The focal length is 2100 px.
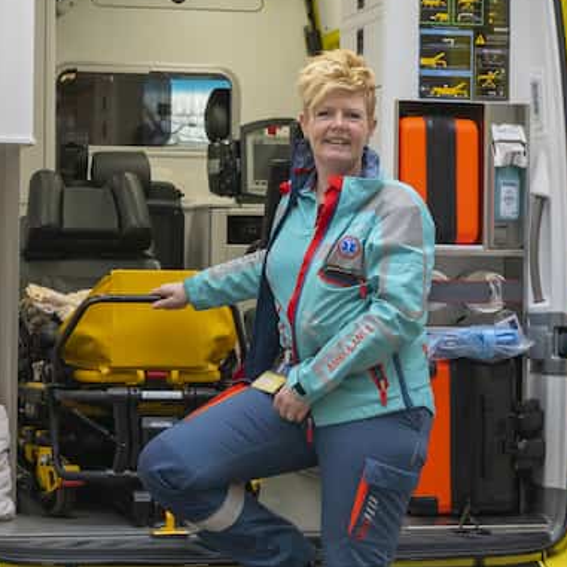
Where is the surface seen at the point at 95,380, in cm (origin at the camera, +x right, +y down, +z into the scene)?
(-58, 30, 653)

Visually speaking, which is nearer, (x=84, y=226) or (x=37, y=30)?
(x=84, y=226)

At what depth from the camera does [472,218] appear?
6409 mm

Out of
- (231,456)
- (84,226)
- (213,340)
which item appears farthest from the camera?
(84,226)

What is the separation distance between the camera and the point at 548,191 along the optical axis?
19.7 ft

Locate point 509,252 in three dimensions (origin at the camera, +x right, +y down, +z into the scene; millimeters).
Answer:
(686, -95, 6361)

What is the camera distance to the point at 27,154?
973cm

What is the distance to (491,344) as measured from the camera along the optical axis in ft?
20.0

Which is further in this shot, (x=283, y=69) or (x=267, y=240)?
(x=283, y=69)

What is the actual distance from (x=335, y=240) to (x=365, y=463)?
22.9 inches

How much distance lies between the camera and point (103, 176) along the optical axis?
32.3 ft

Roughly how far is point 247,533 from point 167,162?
572 centimetres

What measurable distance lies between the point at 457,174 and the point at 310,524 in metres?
1.15

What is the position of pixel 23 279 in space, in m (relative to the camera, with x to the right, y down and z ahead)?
(-1.04, -0.02, 8.41)

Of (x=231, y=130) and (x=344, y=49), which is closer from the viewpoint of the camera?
(x=344, y=49)

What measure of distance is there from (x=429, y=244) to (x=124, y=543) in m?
1.13

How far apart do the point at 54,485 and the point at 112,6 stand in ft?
15.9

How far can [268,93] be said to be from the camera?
10.9m

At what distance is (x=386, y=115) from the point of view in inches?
252

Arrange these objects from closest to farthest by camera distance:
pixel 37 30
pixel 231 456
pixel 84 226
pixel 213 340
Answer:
1. pixel 231 456
2. pixel 213 340
3. pixel 84 226
4. pixel 37 30

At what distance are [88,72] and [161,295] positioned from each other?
503cm

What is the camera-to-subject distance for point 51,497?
6.42 metres

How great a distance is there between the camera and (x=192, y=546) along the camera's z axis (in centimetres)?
556
